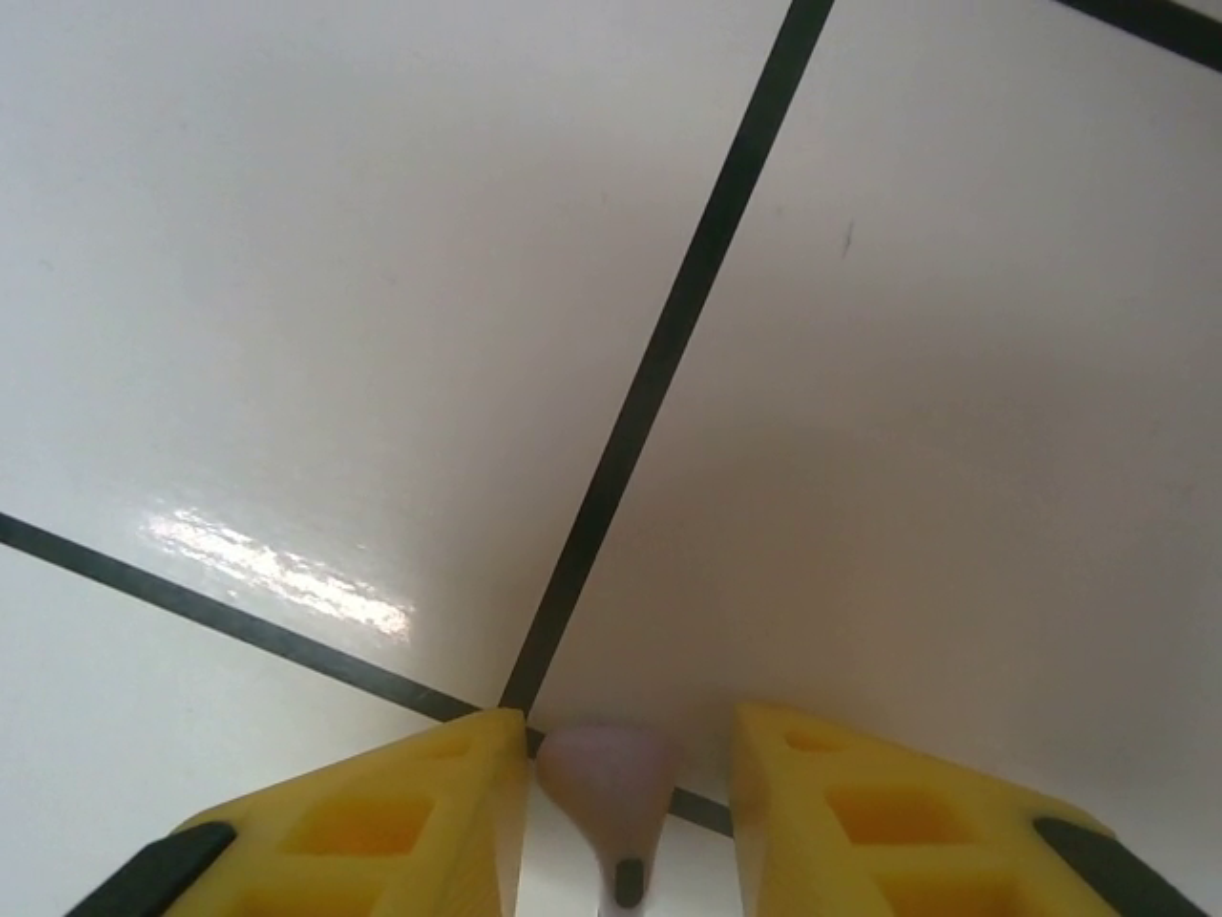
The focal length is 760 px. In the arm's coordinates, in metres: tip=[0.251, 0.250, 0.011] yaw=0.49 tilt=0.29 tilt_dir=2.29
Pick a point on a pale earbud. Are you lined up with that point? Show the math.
Pale earbud: at (604, 765)
Going straight down, the gripper lands at: (627, 744)
Offset right in the image ≈ -0.002 m
Offset up in the image ≈ 0.001 m
Image right, in the arm's axes = (cos(yaw), sin(yaw)) = (cos(0.49), sin(0.49)) = (0.882, 0.471)
Image up, in the arm's axes = (-sin(yaw), cos(yaw)) = (-0.471, 0.882)
Move = offset right · image right + offset up · image up = -0.002 · (0.882, 0.471) + 0.001 · (-0.471, 0.882) = (-0.002, 0.000) m
Goal = tip + move = (0.251, 0.250) + (-0.002, 0.000) = (0.249, 0.250) m
Length of the move = √((-0.002)² + 0.000²) = 0.002 m
Lined up (within 0.02 m)? 0.002 < 0.02, so yes
